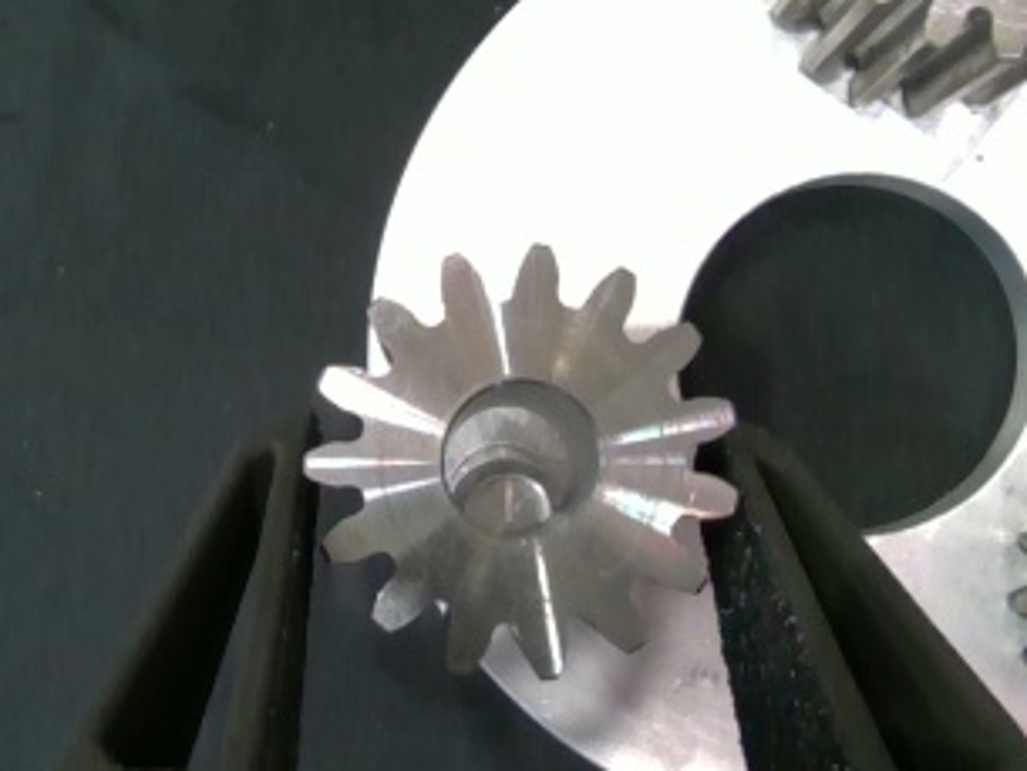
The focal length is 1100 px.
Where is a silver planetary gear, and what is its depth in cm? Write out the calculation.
Location: (537, 499)
Edge pixels: (328, 550), (674, 393)
Size in pixels = sqrt((674 - 328)^2 + (550 - 393)^2) = 380 px
True size ≈ 3.7 cm
Depth = focal length * true size / size in pixels = 1100 * 3.7 / 380 = 10.7 cm
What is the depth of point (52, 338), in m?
0.167
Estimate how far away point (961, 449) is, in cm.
16.0
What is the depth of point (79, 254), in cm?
16.5
